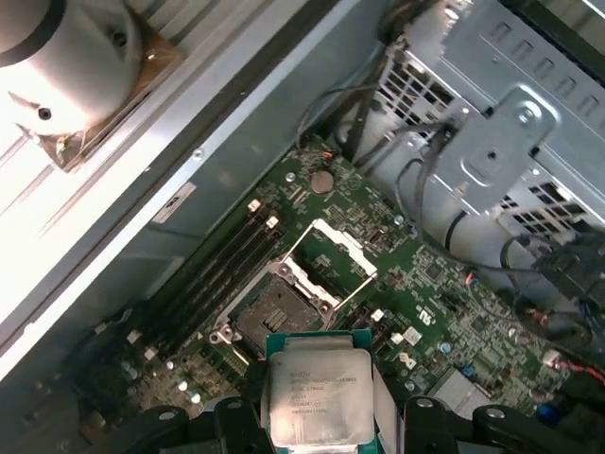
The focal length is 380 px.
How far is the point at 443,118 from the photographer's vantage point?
0.285 meters

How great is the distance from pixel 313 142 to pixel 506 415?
26.6 cm

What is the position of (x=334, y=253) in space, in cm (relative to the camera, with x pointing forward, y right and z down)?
(32.4, 2.9, 2.0)

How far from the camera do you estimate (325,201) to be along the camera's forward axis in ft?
1.075

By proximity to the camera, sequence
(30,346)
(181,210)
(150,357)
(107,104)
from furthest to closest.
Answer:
(107,104) → (150,357) → (181,210) → (30,346)

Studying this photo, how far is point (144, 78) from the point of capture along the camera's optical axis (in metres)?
0.353

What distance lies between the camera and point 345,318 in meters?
0.319

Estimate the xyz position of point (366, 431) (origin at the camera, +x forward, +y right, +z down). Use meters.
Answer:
(0.154, 0.027, 0.083)

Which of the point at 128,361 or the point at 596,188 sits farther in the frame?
the point at 128,361

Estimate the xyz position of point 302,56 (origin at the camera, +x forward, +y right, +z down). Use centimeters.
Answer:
(18.3, 0.1, -8.6)

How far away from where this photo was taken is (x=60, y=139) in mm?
350

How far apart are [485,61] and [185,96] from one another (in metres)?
0.261

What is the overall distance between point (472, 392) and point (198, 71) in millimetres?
378

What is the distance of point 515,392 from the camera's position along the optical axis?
31.3cm

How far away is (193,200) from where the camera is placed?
0.240m

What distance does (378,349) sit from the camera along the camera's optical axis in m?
0.311

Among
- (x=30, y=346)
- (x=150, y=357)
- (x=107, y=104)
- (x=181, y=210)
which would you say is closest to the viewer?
(x=30, y=346)

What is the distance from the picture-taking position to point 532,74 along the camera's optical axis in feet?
0.815

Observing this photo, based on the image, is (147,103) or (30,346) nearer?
(30,346)

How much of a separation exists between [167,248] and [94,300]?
5.7 cm

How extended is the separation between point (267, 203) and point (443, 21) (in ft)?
0.620

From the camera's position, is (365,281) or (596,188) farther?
(365,281)

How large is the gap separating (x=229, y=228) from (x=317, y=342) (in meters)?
0.186
